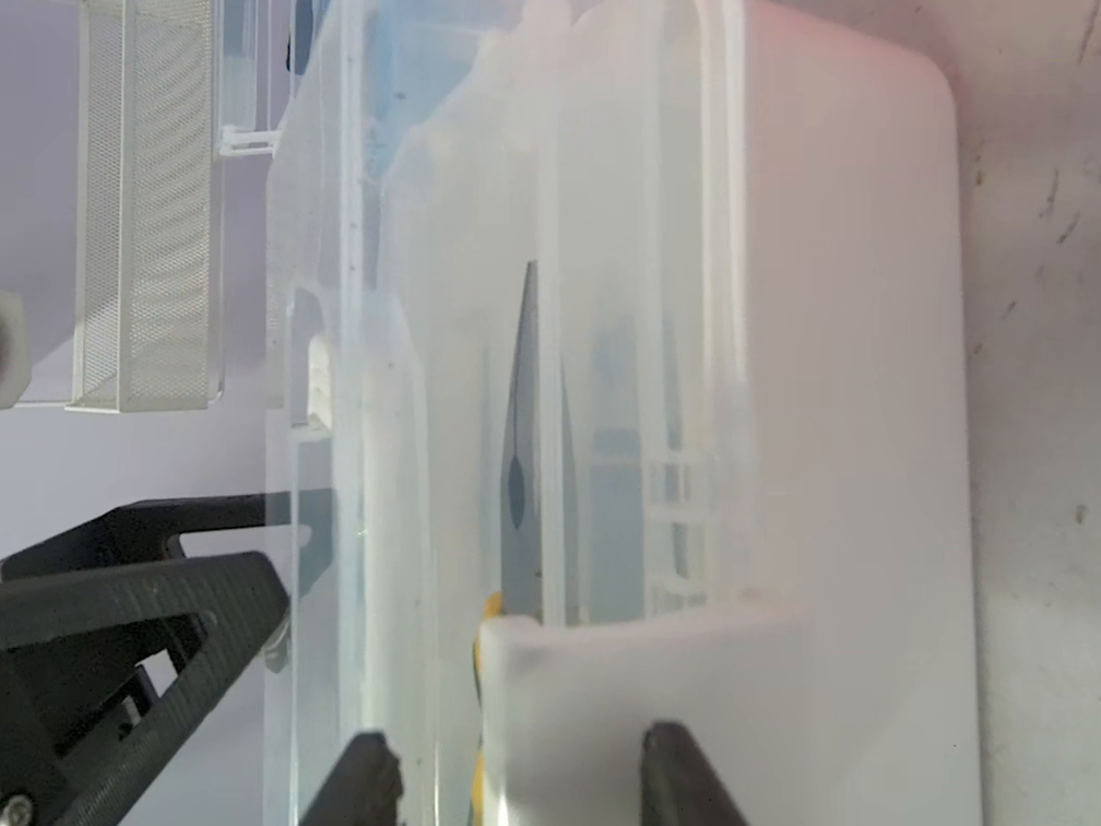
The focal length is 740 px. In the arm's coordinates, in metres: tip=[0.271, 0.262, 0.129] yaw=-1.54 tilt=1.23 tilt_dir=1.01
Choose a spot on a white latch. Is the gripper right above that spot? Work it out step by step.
White latch: pixel (610, 708)
Where the gripper would land: (516, 773)
Gap right in the picture ≈ 0.008 m
Gap up in the picture ≈ 0.010 m
Picture right, in the arm's axes = (cos(yaw), sin(yaw)) = (cos(-1.54), sin(-1.54)) = (0.031, -1.000)
Picture up, in the arm's axes = (-sin(yaw), cos(yaw)) = (1.000, 0.031)
Move = gap right · picture right + gap up · picture up = 0.008 · (0.031, -1.000) + 0.010 · (1.000, 0.031) = (0.010, -0.008) m
Target = tip + move = (0.271, 0.262) + (0.010, -0.008) = (0.281, 0.254) m
Length of the move = √(0.010² + (-0.008)²) = 0.013 m
Lined up (within 0.02 m)? 0.013 < 0.02, so yes
